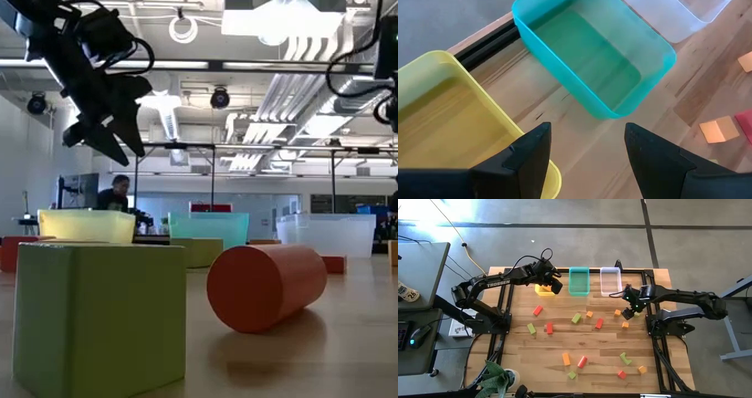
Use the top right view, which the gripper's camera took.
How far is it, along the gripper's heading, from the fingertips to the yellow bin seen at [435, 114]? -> 114 millimeters
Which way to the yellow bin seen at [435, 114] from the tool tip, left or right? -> left
